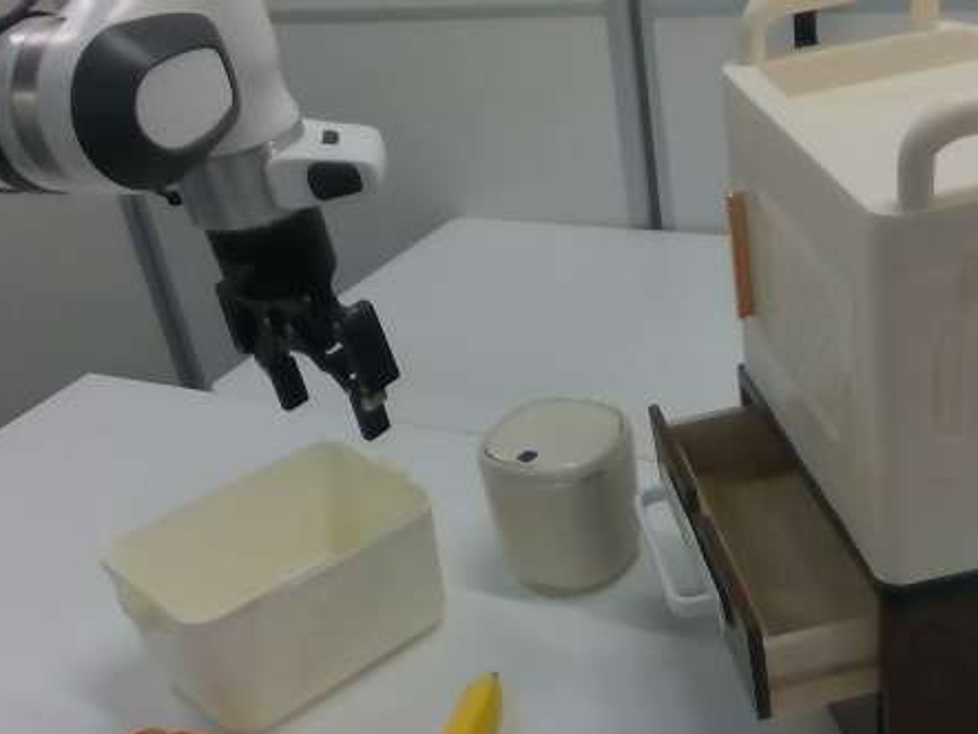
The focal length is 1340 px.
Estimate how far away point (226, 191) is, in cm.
82.3
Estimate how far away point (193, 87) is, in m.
0.741
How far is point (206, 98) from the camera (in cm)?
75.0
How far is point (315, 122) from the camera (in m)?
0.867
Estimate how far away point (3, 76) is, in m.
0.723
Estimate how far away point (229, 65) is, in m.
0.773
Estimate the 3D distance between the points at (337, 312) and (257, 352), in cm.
11.6
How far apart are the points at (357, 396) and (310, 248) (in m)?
0.103
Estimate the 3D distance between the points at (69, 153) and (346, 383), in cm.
24.3
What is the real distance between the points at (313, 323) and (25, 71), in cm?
23.8
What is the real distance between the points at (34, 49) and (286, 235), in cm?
18.5
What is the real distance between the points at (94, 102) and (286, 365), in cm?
29.7
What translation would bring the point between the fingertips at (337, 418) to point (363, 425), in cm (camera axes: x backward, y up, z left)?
4.3, -0.8, -2.7
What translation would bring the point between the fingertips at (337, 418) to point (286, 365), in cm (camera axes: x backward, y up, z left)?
-0.7, 3.9, 3.9
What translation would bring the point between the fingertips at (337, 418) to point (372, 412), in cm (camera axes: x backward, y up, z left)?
5.0, 0.0, -3.4
